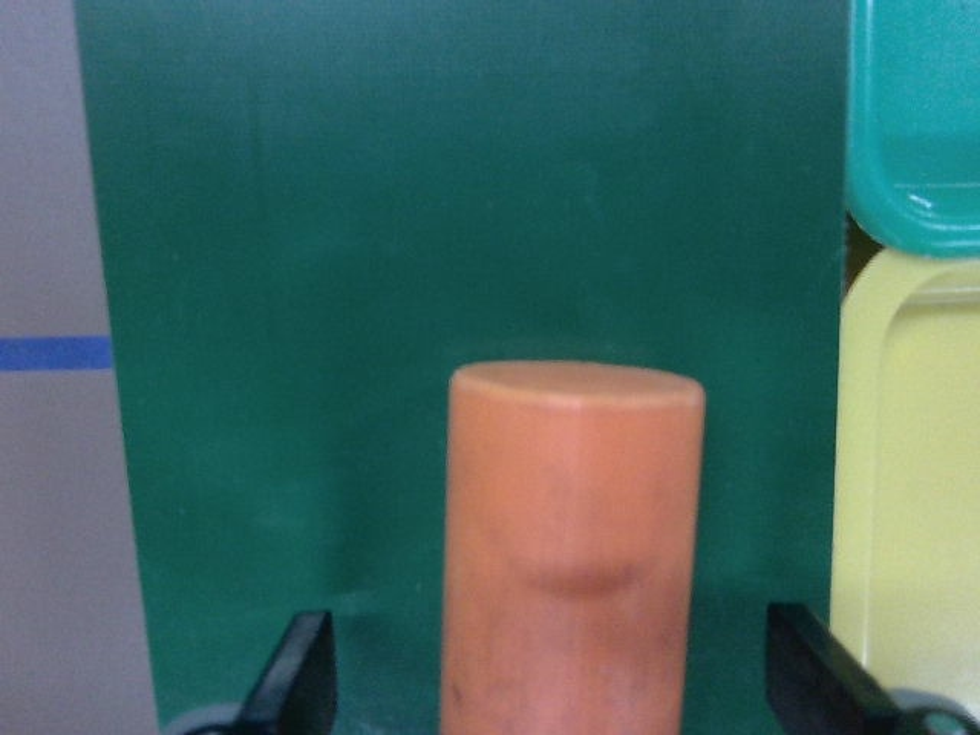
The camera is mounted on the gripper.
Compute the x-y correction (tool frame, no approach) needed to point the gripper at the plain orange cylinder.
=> Shift 0.00 m to the right and 0.03 m up.
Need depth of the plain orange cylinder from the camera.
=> Looks like 0.13 m.
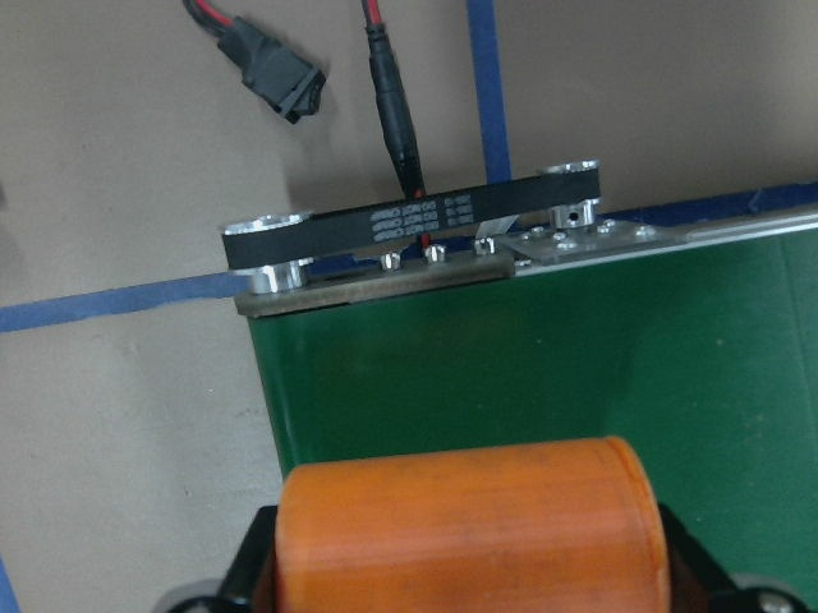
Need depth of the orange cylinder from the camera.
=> Looks like 0.11 m.
